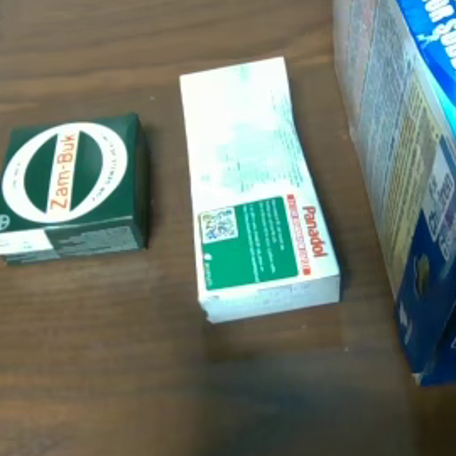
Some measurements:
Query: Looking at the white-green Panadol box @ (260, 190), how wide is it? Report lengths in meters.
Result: It's about 0.048 m across.
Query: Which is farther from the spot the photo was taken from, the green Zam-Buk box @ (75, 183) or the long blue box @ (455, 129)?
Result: It's the green Zam-Buk box.
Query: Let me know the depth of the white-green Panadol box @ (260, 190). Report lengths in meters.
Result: About 0.215 m from the camera.
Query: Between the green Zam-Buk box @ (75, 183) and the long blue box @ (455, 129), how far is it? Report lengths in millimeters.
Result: Approximately 158 mm.
